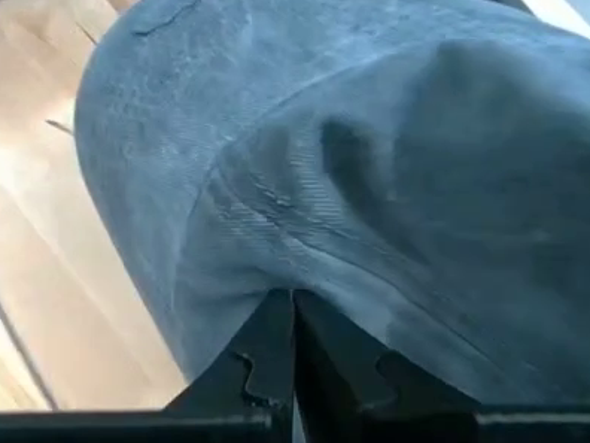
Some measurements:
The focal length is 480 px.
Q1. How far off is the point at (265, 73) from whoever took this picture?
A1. Roughly 5.0in.

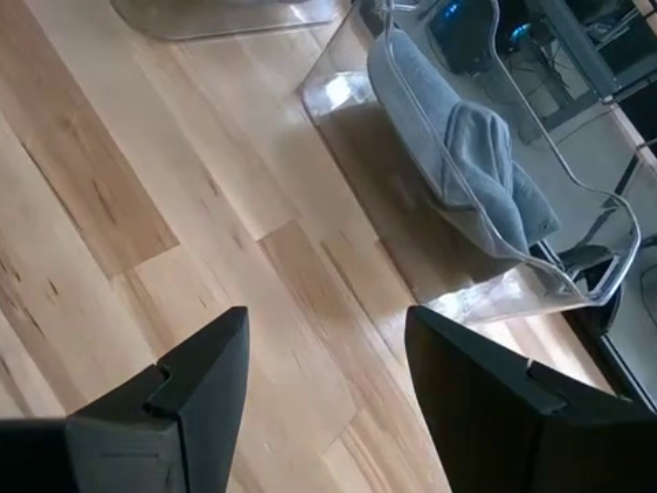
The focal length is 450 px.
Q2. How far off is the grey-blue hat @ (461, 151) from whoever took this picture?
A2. Roughly 11.9in.

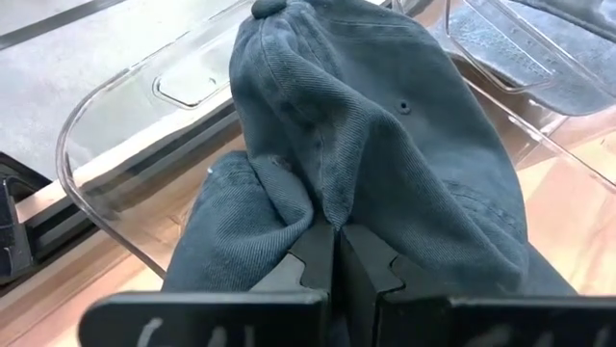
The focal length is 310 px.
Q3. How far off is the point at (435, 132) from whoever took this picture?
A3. Roughly 5.7in.

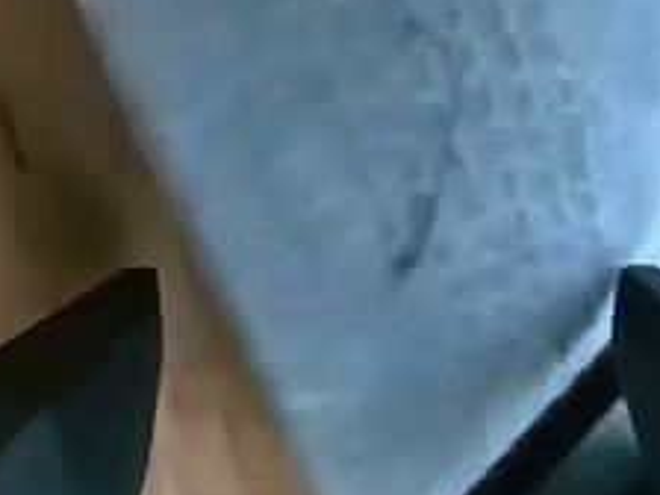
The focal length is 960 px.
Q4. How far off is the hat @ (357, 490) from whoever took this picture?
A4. Roughly 4.8in.

